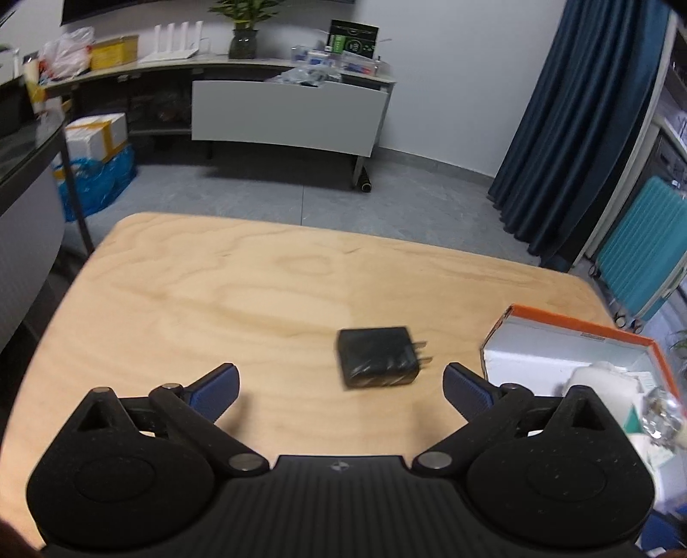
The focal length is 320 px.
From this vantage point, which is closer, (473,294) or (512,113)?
(473,294)

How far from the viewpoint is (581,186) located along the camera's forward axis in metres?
0.868

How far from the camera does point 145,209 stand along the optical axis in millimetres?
880

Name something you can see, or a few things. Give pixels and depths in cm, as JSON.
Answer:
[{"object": "black charger", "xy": [378, 357], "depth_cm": 18.4}]

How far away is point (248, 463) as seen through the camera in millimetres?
58

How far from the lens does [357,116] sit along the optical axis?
0.882 metres

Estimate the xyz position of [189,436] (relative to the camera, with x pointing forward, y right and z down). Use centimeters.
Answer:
(7.0, -3.9, 3.6)

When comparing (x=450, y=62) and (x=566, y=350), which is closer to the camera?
(x=566, y=350)

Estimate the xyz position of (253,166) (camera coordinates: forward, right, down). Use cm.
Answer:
(118.4, -35.7, -51.6)

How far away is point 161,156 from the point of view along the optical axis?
1.134 meters

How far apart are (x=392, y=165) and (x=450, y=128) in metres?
0.354

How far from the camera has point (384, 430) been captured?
174 mm

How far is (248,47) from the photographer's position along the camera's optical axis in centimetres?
85.9

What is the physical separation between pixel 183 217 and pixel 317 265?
141 mm

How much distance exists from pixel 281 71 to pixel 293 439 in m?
1.067

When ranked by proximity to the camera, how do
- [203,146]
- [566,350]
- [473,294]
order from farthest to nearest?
1. [203,146]
2. [473,294]
3. [566,350]

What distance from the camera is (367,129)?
91.9cm

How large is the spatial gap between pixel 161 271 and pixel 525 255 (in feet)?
4.287
